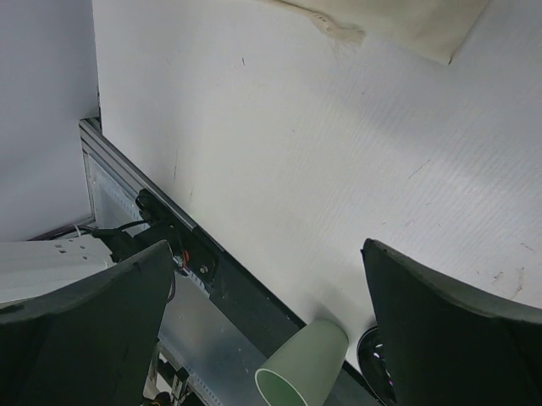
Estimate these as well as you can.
The spot at (x=384, y=270) or the spot at (x=375, y=117), farther from camera?

spot at (x=375, y=117)

Looking at this photo, what's the depth of the spot at (x=365, y=201) (metres)? Digits only.

0.312

I want the one farther from the camera, the spot at (x=258, y=200) or the spot at (x=442, y=289).

spot at (x=258, y=200)

i need the depth for the spot at (x=464, y=285)
(Unit: metres) Digits only.

0.092

I'm wondering how far the spot at (x=464, y=285) is from the spot at (x=365, y=201). (Unit: metres) Digits only.

0.224

What is the distance between the camera and the spot at (x=187, y=113) (metres)? Digits only.

0.428

